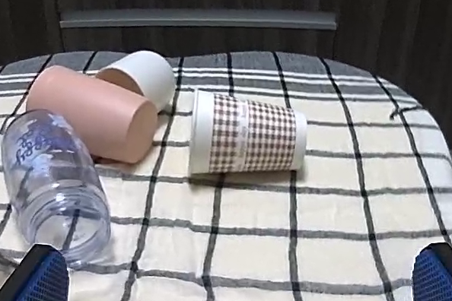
- Seen from the camera, does reaching the pink cup at (x=116, y=121) from its left put the hand between the houndstooth paper cup at (x=234, y=135) and the pink cup at (x=116, y=121)?
- no
- As the camera sees it, on which side, right or left, is the houndstooth paper cup at (x=234, y=135) free to be touched without a sideways swipe also catching the white cup at (x=146, y=74)?
- right
